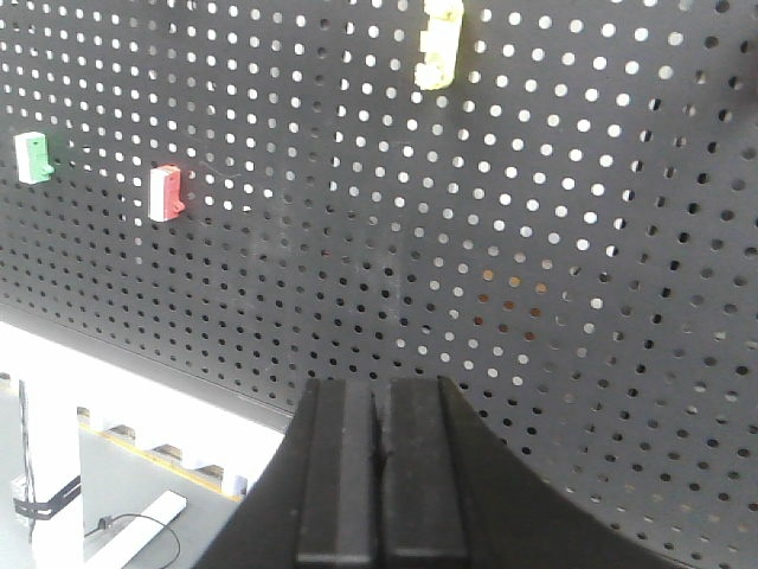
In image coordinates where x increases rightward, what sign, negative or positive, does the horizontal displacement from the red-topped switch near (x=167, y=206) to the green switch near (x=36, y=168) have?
negative
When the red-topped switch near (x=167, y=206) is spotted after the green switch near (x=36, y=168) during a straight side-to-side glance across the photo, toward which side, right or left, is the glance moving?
right
